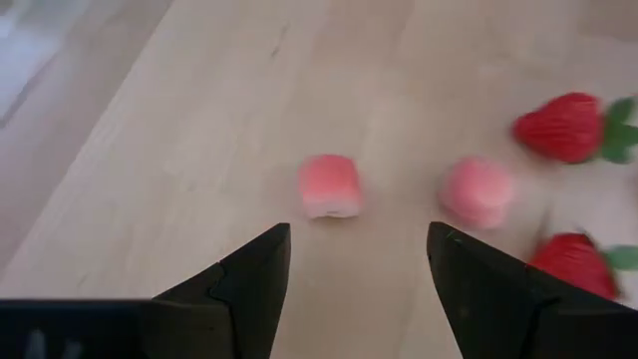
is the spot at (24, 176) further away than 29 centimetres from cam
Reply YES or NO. NO
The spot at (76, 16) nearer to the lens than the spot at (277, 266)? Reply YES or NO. NO
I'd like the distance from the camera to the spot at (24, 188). around 15.0 centimetres
